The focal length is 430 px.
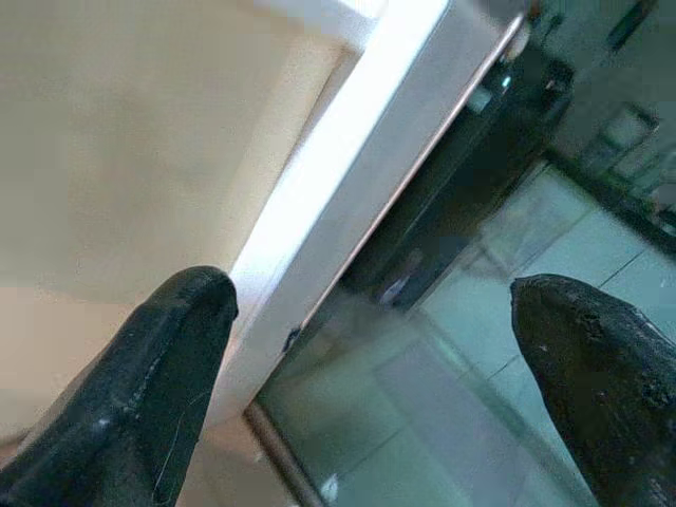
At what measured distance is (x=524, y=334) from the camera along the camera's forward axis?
95 millimetres

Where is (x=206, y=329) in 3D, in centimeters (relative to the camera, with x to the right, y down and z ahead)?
(-2.6, 1.6, 8.4)

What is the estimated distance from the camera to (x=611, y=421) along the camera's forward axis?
7.0cm

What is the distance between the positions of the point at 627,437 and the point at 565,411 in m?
0.015

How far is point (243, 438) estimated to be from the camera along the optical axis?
86.9cm

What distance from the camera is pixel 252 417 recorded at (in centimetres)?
90.1

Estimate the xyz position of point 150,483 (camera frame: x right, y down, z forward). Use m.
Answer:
(-0.028, 0.035, 0.064)

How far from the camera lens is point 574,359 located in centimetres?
7.9

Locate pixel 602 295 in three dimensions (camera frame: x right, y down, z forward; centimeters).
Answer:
(4.7, 0.8, 7.6)

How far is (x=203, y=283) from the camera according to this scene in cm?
8.6

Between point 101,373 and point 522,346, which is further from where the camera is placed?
point 522,346

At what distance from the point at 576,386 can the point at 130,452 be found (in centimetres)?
7.5

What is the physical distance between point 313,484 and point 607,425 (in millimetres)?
975

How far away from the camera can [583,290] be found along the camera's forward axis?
0.255 ft

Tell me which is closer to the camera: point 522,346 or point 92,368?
point 92,368

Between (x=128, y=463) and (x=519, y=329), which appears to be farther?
(x=519, y=329)

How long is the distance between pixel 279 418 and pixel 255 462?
123mm

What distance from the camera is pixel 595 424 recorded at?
0.243 feet

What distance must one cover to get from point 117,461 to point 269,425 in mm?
931

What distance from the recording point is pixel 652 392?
0.063 metres
